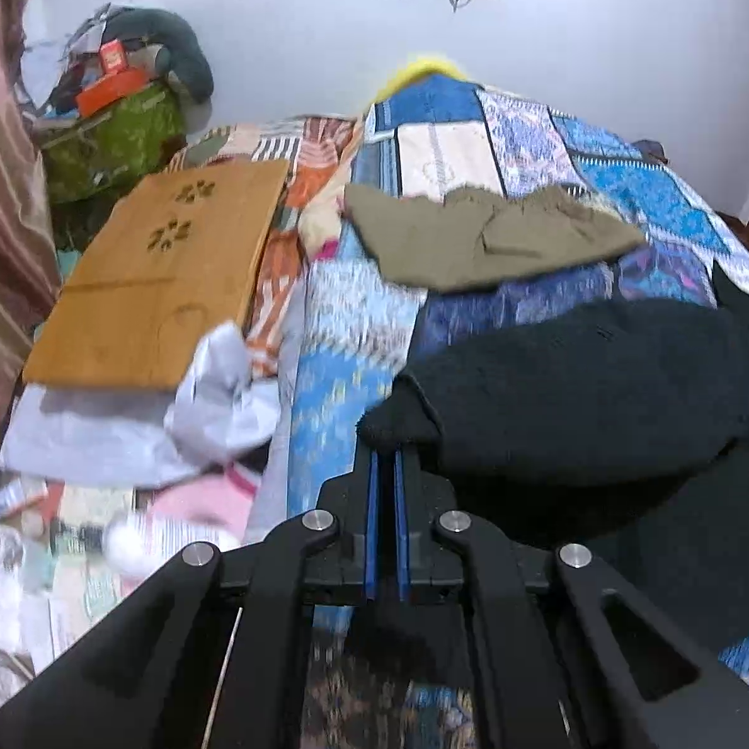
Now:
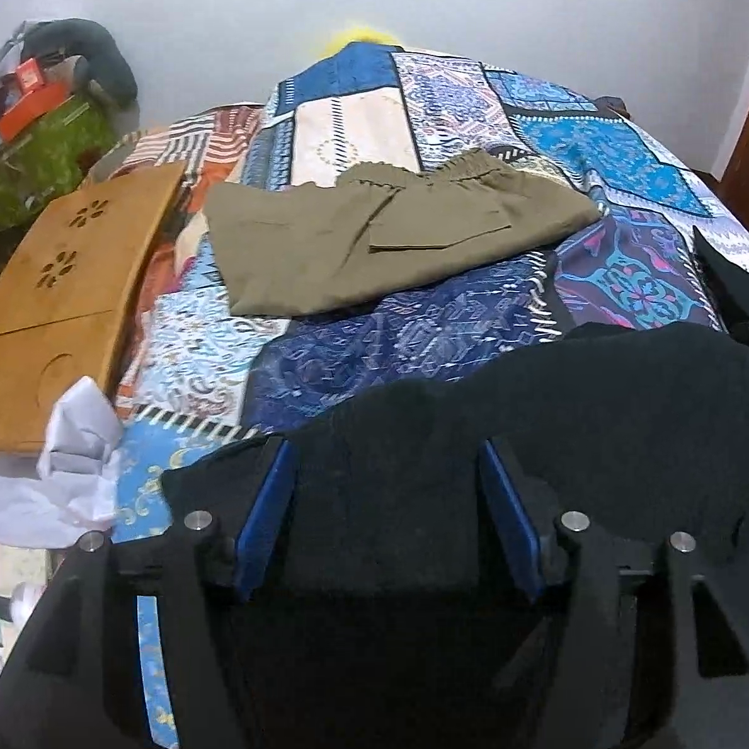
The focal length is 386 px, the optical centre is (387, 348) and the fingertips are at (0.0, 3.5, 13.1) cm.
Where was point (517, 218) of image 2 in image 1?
[590, 239]
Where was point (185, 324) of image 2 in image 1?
[350, 284]
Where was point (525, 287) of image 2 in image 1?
[600, 286]
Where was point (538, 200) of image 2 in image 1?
[604, 228]
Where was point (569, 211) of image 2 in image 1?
[626, 238]
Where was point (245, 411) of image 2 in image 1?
[411, 348]
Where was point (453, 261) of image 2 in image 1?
[549, 263]
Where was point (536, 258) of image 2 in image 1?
[605, 268]
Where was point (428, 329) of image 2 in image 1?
[538, 308]
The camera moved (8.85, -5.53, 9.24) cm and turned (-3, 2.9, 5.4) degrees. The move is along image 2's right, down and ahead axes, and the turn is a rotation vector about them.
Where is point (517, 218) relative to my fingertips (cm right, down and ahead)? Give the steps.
In image 1: (590, 239)
Lens distortion: too large to triangulate
Estimated depth ≈ 28.9 cm
Right of the camera ≈ 10.6 cm
Down from the camera ≈ -10.6 cm
From the fingertips = (right, down, depth) - fingertips = (10.6, -10.6, 28.9) - (0.0, 3.5, 13.1) = (10.6, -14.1, 15.8) cm
Between the fingers? no
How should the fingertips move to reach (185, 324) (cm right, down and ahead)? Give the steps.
In image 1: (350, 284)
Lens distortion: too large to triangulate
Estimated depth ≈ 25.3 cm
Right of the camera ≈ -14.7 cm
Down from the camera ≈ -1.8 cm
From the fingertips = (right, down, depth) - fingertips = (-14.7, -1.8, 25.3) - (0.0, 3.5, 13.1) = (-14.7, -5.3, 12.2) cm
Between the fingers? no
